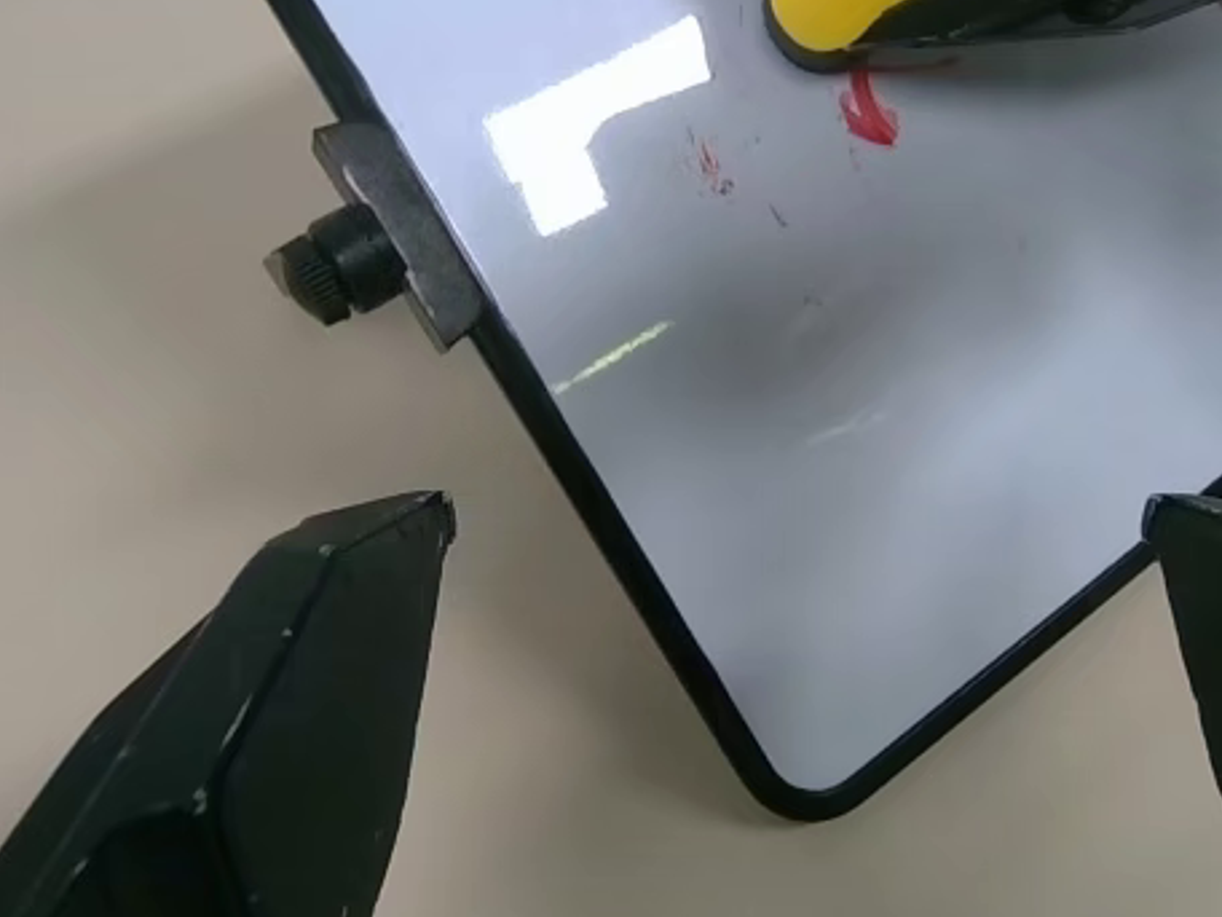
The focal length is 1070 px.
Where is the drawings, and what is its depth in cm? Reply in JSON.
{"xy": [869, 111], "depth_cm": 15.6}
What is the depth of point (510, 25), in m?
0.140
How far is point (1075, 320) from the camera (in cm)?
16.6
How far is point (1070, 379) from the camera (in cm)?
16.6
